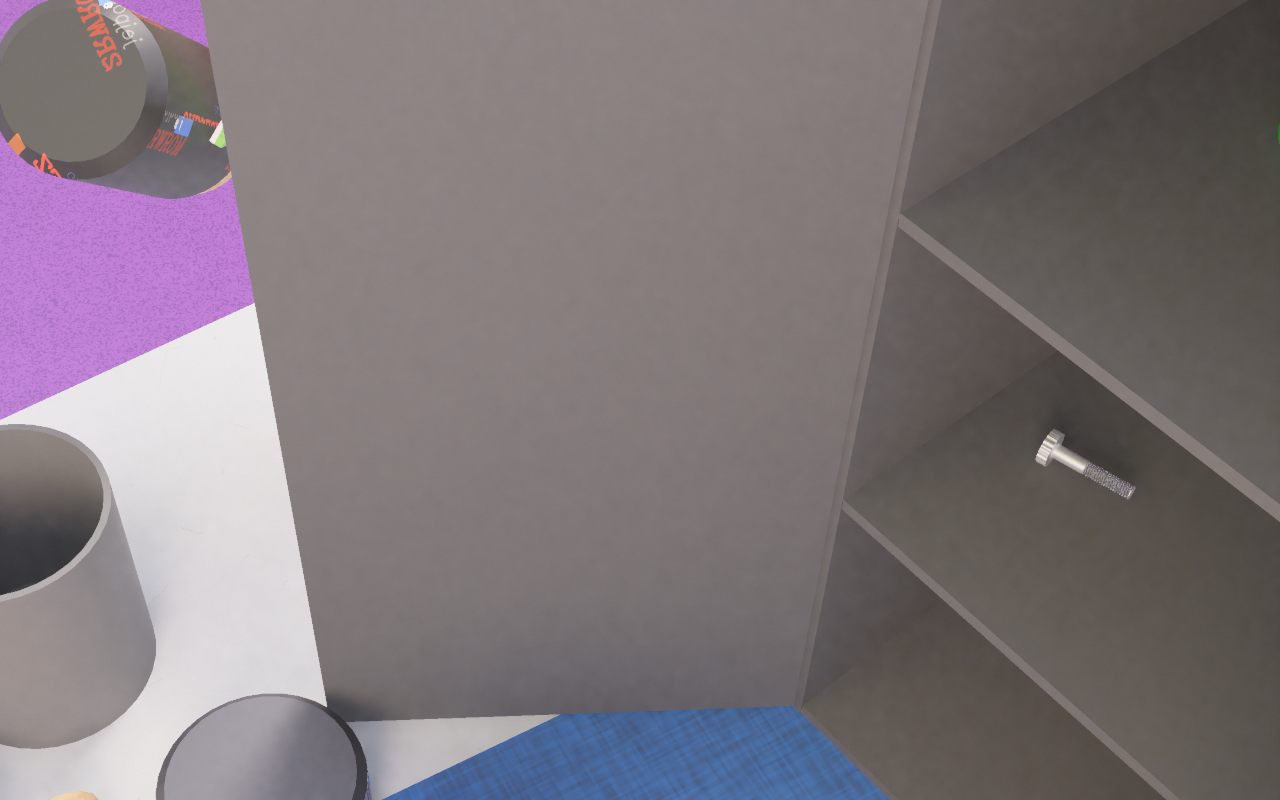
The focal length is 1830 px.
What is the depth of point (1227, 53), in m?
0.638
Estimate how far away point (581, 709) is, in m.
0.801
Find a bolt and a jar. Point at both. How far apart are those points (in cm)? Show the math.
Bolt: pixel (1080, 464), depth ≈ 69.6 cm
Jar: pixel (111, 100), depth ≈ 67.2 cm
Offset in the image plane ≈ 38.5 cm
Depth offset = 69.6 - 67.2 = 2.4 cm
Distance = √(offset in the image plane² + depth offset²) = √(38.5² + 2.4²) = 38.6 cm
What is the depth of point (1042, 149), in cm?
60.2
